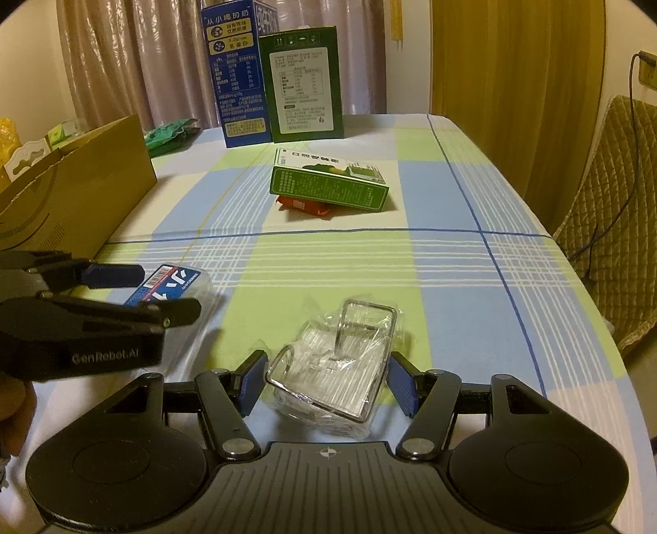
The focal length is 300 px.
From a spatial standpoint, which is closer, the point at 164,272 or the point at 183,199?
the point at 164,272

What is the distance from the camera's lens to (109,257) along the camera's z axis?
0.297m

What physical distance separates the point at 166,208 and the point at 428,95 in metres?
0.588

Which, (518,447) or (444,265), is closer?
(518,447)

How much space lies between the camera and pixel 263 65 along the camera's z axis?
38.7 centimetres

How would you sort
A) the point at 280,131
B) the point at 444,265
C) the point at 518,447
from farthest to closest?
1. the point at 280,131
2. the point at 444,265
3. the point at 518,447

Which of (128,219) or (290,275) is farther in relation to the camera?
(128,219)

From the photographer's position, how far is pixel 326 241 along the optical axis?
0.276 meters

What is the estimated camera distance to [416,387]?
0.096 metres

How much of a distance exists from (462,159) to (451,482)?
0.449 metres

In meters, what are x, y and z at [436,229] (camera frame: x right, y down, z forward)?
(0.104, -0.052, 0.278)

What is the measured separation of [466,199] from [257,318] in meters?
0.262

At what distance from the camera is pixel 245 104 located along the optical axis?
445 millimetres

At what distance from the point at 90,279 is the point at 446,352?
256 mm

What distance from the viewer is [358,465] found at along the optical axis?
5.2 centimetres

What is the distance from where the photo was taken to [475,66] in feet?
1.573

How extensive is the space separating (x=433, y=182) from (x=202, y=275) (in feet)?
0.932

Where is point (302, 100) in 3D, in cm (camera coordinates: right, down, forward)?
(-4.1, -29.9, 43.1)

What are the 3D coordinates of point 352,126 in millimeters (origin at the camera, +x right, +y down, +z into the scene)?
(46, -299, 526)

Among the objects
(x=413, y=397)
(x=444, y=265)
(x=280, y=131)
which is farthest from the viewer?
(x=280, y=131)

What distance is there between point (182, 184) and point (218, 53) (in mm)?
235

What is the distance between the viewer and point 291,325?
0.686 ft

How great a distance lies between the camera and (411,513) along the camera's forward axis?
0.126ft
